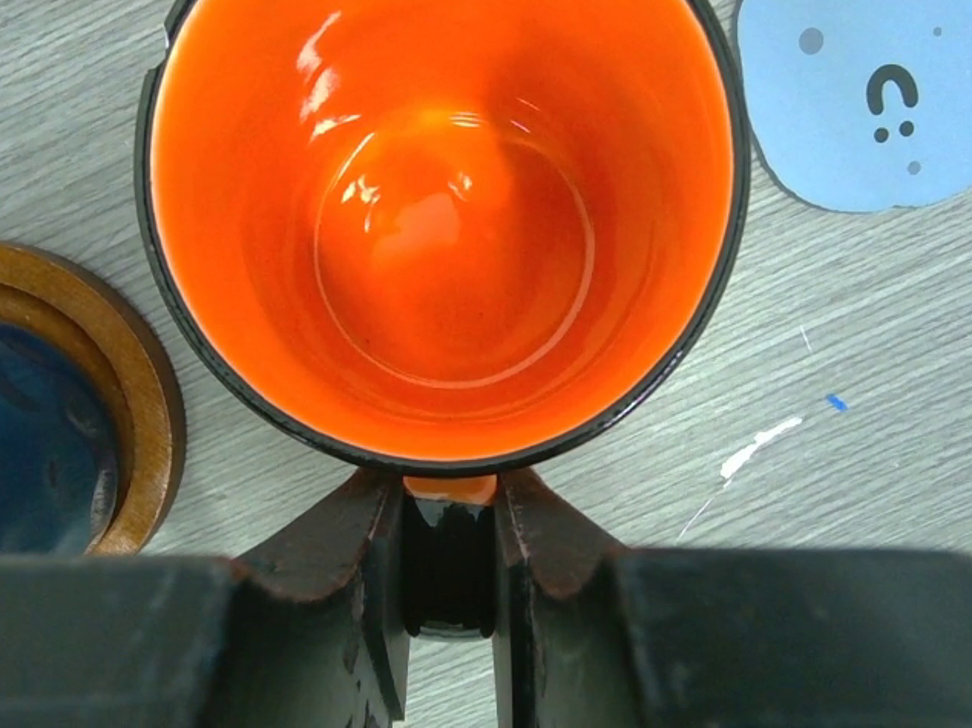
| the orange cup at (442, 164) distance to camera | 13.9 centimetres |
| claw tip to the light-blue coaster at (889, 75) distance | 16.4 centimetres |
